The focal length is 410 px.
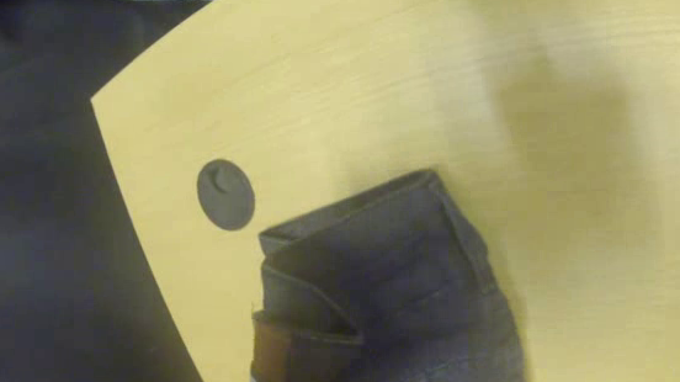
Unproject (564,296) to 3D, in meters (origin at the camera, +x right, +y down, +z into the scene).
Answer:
(0.136, 0.063, 0.199)

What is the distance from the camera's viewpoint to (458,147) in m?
0.216

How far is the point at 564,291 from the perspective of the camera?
0.199 metres

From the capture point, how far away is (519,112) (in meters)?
0.197

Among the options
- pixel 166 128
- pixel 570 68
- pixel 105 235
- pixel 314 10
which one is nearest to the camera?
pixel 570 68

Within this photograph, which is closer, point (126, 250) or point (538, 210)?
point (538, 210)

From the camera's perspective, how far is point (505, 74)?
0.642 feet

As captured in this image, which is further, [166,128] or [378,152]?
[166,128]

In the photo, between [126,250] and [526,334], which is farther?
[126,250]

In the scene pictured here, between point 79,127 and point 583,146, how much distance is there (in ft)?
1.647

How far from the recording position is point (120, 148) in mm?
347

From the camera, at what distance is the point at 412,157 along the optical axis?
0.753 ft

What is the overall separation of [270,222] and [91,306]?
28.8 centimetres

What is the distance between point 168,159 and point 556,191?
29.3 cm

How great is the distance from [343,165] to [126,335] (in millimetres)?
376

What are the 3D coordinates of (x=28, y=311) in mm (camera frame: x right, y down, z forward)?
(-342, 140, 317)

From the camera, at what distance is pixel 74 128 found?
40.1cm

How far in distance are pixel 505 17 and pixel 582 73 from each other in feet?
0.171

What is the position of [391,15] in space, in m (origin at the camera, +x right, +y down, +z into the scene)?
(0.034, -0.119, 0.214)

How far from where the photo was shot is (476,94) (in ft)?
0.675

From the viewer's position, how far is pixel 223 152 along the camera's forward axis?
11.34 inches

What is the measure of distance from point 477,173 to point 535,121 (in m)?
0.048

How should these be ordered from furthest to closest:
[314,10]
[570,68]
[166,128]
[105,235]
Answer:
[105,235], [166,128], [314,10], [570,68]
